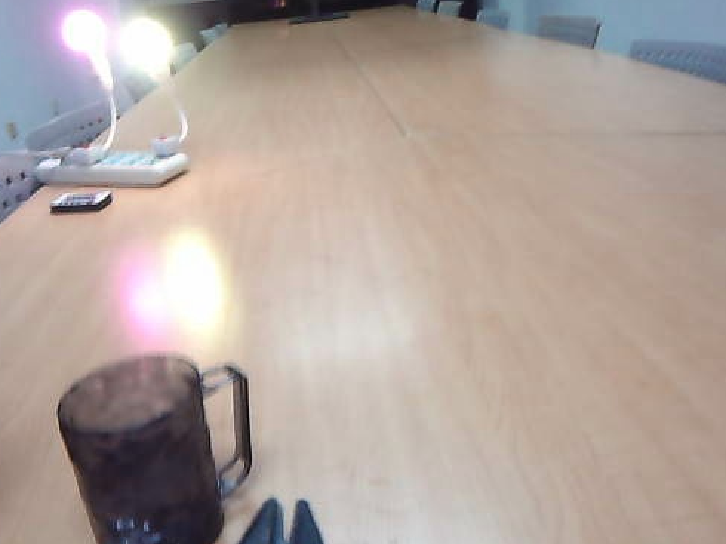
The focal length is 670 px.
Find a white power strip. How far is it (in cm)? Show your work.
Position in the image: (123, 169)
Opposite edges: (36, 168), (187, 168)
Apparent size = 187 - 36 = 151 px
True size ~ 28.4 cm
Depth = focal length * true size / apparent size = 670 * 28.4 / 151 = 126.0 cm
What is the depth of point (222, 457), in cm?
45.7
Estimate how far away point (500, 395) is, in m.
0.497
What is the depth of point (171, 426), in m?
0.364
